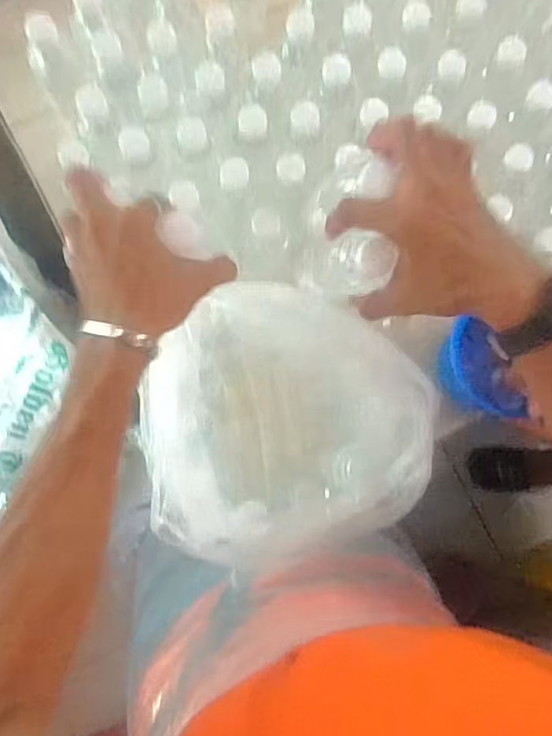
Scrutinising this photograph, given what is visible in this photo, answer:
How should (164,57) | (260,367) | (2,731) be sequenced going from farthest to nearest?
(260,367)
(164,57)
(2,731)

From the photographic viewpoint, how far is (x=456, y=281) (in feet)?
1.291

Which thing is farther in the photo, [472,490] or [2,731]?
[472,490]

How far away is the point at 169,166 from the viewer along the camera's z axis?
61.9cm

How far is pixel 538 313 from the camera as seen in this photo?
1.217 feet

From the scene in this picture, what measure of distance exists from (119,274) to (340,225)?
0.549 feet

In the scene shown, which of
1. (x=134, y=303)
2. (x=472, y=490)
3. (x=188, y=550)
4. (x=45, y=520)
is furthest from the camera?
(x=472, y=490)

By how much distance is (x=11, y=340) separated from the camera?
2.347 feet

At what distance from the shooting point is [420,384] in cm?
48.5

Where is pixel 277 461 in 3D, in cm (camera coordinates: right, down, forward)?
(0.3, 12.3, 69.7)

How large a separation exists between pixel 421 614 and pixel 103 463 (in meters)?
0.337

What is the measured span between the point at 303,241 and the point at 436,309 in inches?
8.36

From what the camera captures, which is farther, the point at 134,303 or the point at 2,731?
the point at 134,303

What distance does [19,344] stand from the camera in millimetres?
711

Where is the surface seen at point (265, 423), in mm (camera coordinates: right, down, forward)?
(-13, 75, 702)

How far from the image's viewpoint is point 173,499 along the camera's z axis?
47.3 cm

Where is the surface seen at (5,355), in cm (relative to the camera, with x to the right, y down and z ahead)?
(-34.6, -1.2, 71.9)

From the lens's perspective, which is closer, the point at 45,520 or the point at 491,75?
the point at 45,520

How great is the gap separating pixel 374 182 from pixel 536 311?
142 millimetres

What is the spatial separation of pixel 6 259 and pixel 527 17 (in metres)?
0.647

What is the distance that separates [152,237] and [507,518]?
4.232ft

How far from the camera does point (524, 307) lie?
37.5 centimetres

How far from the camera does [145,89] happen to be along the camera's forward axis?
59.9 centimetres
